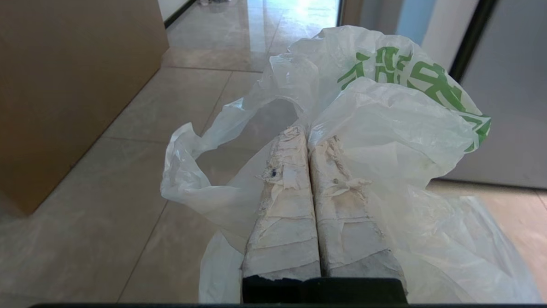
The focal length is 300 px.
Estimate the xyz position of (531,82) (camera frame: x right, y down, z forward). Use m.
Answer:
(0.661, -0.183, 0.744)

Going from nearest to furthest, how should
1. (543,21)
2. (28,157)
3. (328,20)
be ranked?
(543,21) < (28,157) < (328,20)

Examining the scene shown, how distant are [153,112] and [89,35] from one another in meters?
0.37

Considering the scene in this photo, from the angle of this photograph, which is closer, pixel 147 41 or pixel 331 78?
pixel 331 78

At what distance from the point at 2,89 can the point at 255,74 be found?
1.02 metres

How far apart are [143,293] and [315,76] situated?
2.576 feet

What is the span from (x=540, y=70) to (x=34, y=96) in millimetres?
1407

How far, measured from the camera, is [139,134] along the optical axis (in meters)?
1.23

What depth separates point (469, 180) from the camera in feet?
3.26

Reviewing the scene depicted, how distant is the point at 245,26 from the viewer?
2099 millimetres

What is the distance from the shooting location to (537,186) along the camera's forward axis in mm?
967

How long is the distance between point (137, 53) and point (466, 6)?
1336 millimetres

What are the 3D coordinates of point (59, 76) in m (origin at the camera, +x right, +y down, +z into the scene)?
(-0.711, -0.258, 1.000)

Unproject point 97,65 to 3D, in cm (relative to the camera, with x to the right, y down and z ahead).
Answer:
(-68.6, -34.3, 116.7)

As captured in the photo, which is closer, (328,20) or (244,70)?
(244,70)

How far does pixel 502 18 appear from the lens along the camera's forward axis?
66.0 cm

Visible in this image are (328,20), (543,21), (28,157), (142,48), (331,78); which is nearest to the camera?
(331,78)

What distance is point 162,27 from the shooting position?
1.70m

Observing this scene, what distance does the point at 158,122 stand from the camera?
1.28m

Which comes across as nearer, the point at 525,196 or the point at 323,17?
the point at 525,196

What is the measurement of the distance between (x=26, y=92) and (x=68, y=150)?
0.780ft

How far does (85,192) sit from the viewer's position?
1.01m

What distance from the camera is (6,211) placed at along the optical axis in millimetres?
955
